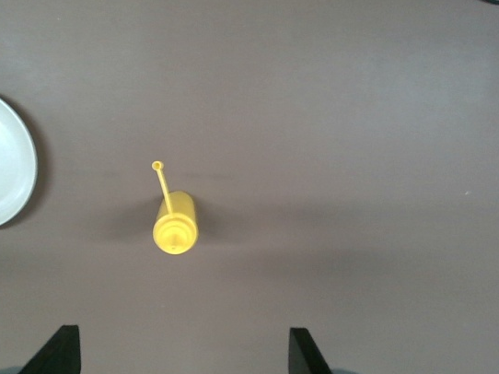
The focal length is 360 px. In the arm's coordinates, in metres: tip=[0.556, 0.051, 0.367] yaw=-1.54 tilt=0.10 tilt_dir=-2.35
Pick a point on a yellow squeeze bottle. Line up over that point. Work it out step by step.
Yellow squeeze bottle: pixel (175, 227)
Where the gripper would land: (185, 224)
Gap right in the image ~ -0.010 m
Gap up in the image ~ -0.004 m
Image right, in the arm's axes = (cos(yaw), sin(yaw)) = (cos(-1.54), sin(-1.54)) = (0.031, -1.000)
Image up, in the arm's axes = (-sin(yaw), cos(yaw)) = (1.000, 0.031)
Move = gap right * image right + gap up * image up = -0.010 * (0.031, -1.000) + (-0.004) * (1.000, 0.031) = (-0.004, 0.010) m
Goal = tip + move = (0.556, 0.051) + (-0.004, 0.010) = (0.552, 0.061) m
Length of the move = sqrt((-0.004)**2 + 0.010**2) = 0.011 m
Lined up before moving (within 0.02 m)? 0.011 < 0.02, so yes
